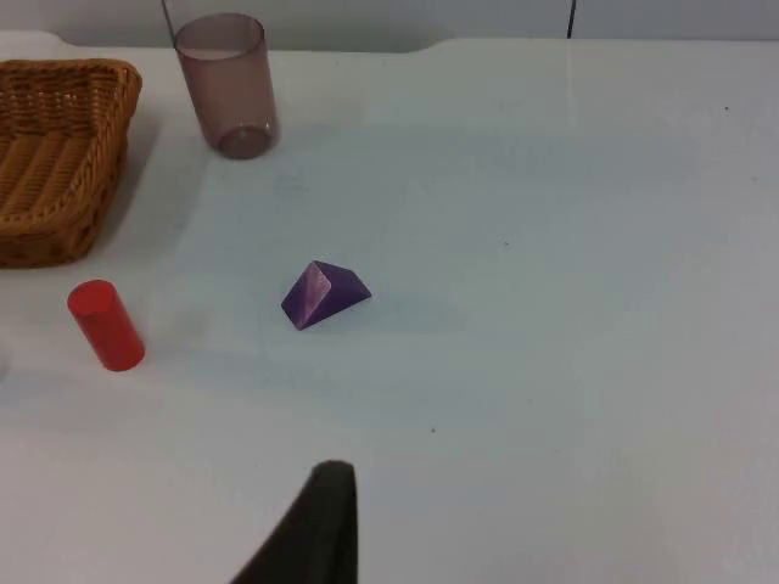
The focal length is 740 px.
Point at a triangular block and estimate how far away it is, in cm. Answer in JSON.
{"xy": [324, 295], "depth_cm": 48.3}
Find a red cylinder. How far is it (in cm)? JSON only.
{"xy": [105, 324], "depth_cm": 43.7}
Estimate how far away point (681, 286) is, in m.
0.51
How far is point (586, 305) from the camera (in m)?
0.50
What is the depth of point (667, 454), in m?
0.42
